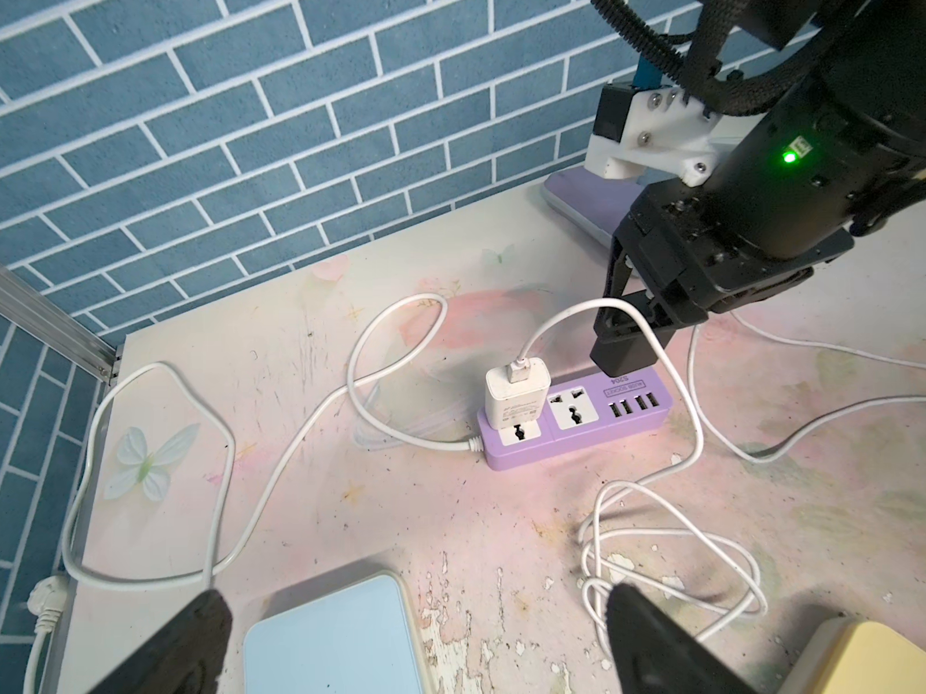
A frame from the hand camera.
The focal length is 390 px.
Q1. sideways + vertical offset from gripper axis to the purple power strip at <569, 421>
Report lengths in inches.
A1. The gripper should go 5.2 inches to the right and 3.9 inches down.

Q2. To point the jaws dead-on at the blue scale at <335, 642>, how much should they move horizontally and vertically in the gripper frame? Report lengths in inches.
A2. To line the gripper up with the blue scale at <335, 642> in its own frame, it should move 2.3 inches to the left and 8.0 inches down.

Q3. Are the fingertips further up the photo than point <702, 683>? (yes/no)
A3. Yes.

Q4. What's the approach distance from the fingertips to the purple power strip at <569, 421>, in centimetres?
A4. Looks like 21.5 centimetres.

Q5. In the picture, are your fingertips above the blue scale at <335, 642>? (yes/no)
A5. Yes.

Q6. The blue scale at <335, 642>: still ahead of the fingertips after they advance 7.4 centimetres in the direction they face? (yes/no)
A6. Yes.

